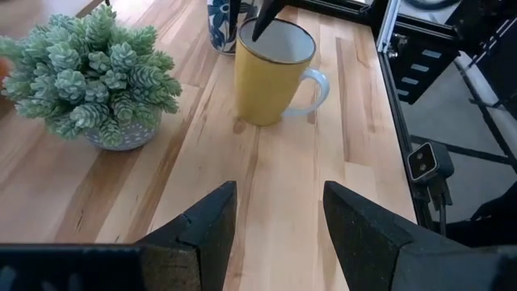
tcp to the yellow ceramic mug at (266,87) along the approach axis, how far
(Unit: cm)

Roughly 22.5cm.

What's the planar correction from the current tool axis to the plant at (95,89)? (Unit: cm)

14.8cm to the left / 2.7cm up.

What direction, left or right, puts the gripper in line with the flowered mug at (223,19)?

Left.

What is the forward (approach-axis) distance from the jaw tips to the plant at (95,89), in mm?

Roughly 124mm.

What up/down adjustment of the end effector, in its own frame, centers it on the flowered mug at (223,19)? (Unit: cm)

10.4cm up.

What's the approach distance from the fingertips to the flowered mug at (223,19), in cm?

Roughly 35.5cm.

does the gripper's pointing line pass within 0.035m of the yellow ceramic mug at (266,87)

Yes.

